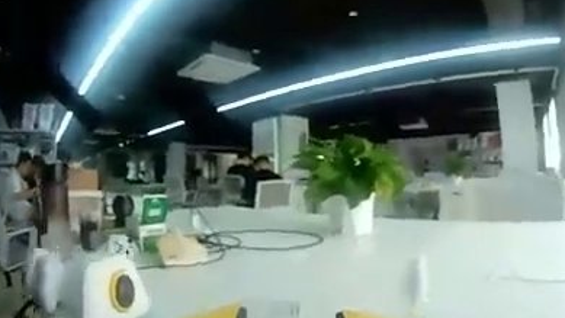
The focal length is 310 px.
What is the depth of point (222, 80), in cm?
416.8
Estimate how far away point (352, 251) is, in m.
0.74
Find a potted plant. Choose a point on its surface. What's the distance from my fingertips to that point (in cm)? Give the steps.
Where the fingertips would meet: pixel (329, 291), depth ≈ 12.8 cm
Potted plant: pixel (349, 169), depth ≈ 88.3 cm
Ahead = object depth - fingertip depth = 88.3 - 12.8 = 75.5 cm
Right of the fingertips ≈ 11.9 cm
Down from the fingertips ≈ -4.5 cm
Total distance = √(ahead² + right² + down²) = √(75.5² + 11.9² + (-4.5)²) = 76.6 cm
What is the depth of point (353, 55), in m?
3.71
